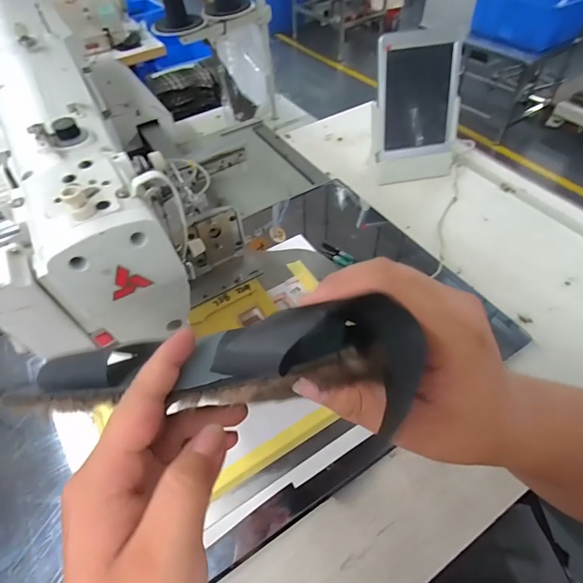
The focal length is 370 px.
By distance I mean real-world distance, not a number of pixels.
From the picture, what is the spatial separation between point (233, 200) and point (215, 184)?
5.7 centimetres

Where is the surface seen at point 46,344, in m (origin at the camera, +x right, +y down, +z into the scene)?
(-0.223, 0.048, 0.332)

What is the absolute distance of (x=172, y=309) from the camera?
394mm

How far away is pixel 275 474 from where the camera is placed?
40.8cm

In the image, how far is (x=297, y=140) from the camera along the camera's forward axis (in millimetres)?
872

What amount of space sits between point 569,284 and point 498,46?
7.839 ft

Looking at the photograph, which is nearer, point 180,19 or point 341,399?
point 341,399

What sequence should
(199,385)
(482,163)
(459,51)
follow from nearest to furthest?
(199,385) < (459,51) < (482,163)

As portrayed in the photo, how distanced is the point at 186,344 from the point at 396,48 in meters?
0.666

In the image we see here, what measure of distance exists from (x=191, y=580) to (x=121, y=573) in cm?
2.8

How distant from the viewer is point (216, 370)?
0.193m

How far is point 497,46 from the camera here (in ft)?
7.397

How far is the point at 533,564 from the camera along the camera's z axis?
456 mm

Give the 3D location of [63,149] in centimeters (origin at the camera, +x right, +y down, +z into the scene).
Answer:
(-22.7, -14.1, 36.4)

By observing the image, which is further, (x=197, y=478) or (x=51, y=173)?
(x=51, y=173)

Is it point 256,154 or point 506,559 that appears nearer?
point 506,559

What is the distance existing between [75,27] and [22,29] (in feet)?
4.260

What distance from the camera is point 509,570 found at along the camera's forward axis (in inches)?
17.21

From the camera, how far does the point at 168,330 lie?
1.352ft

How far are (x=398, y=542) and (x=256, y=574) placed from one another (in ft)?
0.491

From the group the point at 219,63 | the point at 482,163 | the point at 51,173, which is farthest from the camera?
the point at 219,63

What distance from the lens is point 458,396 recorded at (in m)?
0.171

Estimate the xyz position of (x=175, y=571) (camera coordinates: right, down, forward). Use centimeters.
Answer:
(-4.6, 11.0, 14.4)
